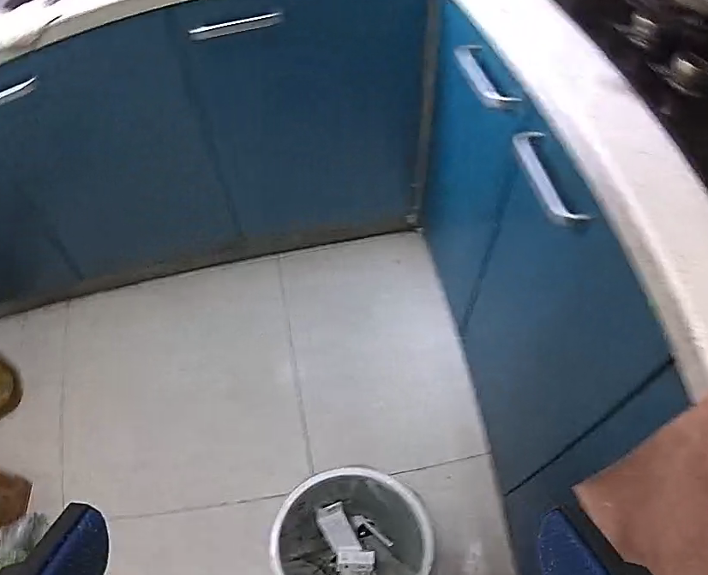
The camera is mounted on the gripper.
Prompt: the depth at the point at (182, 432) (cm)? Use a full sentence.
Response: From the viewpoint of this photo, the point at (182, 432) is 107.5 cm away.

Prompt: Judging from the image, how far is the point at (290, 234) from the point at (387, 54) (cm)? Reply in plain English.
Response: Straight-line distance, the point at (290, 234) to the point at (387, 54): 53.2 cm.

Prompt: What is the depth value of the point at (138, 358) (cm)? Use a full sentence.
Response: Looking through the camera, the point at (138, 358) is about 117.5 cm away.

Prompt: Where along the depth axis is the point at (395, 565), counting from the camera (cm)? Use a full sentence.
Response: The point at (395, 565) is at a depth of 76.4 cm.

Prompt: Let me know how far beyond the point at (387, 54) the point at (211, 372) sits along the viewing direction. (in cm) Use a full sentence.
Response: Relative to the point at (387, 54), the point at (211, 372) is further back by 26.0 cm.

